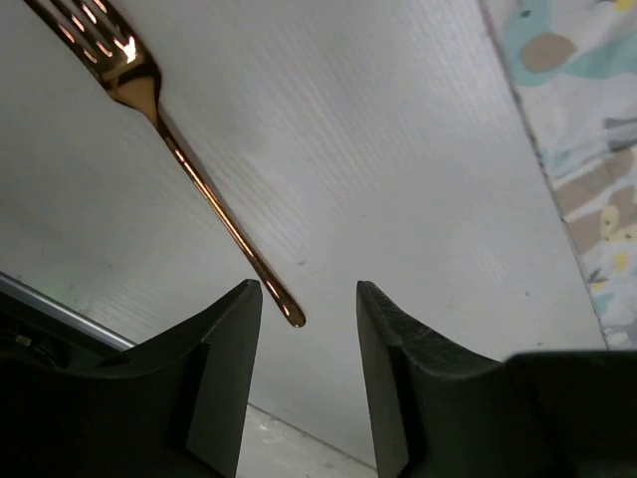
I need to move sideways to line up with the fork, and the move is 8 cm to the left.
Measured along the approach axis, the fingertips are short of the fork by 6 cm.
